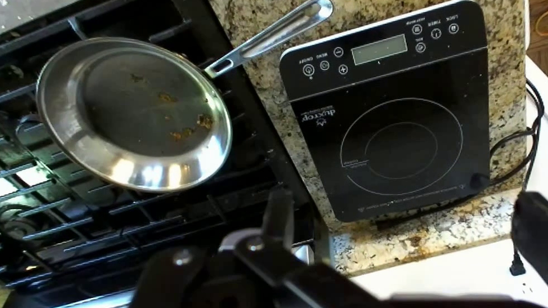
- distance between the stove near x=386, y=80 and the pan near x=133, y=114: 39.2 centimetres
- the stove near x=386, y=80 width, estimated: 28.9 centimetres
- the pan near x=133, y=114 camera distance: 63.8 centimetres
